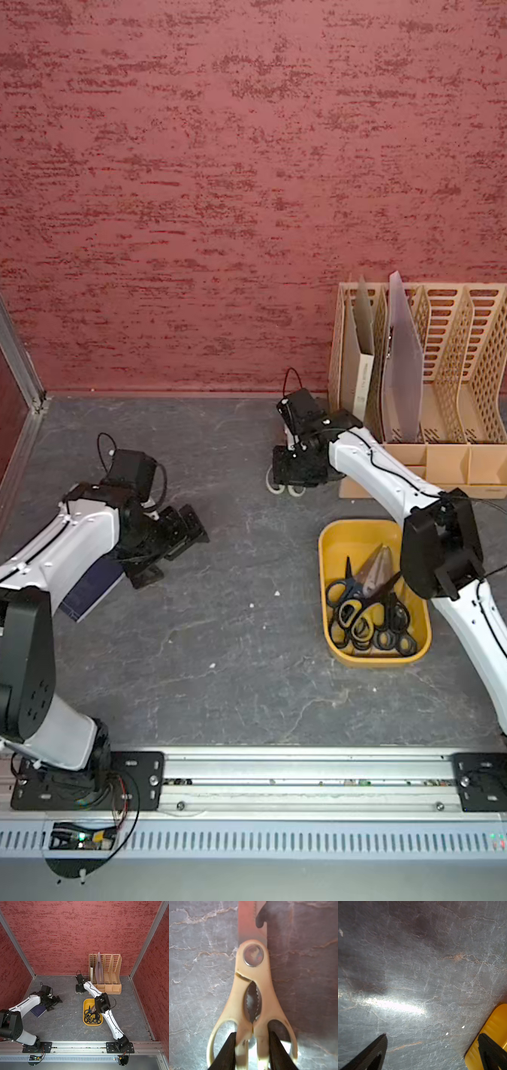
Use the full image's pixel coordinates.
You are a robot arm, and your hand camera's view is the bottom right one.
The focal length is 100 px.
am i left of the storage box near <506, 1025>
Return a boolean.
true
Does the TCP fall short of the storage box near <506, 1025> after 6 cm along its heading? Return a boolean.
true
